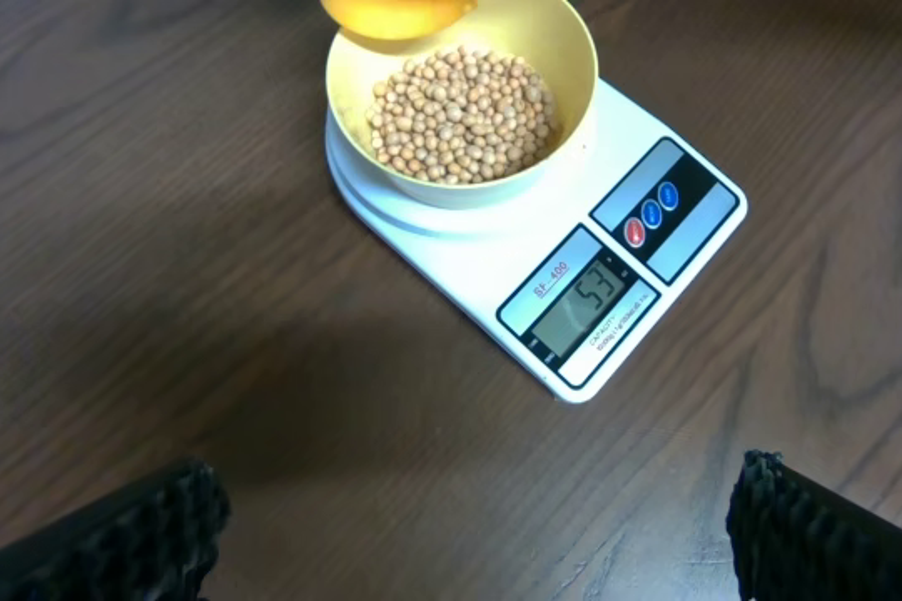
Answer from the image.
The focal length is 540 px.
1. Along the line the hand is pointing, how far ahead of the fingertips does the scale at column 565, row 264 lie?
Approximately 181 millimeters.
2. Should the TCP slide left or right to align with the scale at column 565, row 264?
The scale at column 565, row 264? right.
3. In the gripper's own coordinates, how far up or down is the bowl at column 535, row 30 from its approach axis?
Move the gripper 75 millimeters up.
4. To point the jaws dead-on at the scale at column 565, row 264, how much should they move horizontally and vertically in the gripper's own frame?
It's 42 millimeters right and 31 millimeters down.
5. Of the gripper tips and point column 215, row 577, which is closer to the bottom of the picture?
Point column 215, row 577 is nearer the bottom of the picture than the gripper tips.
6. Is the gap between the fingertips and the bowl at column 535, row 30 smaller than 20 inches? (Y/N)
Y
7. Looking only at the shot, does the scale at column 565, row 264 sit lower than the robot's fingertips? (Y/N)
N.
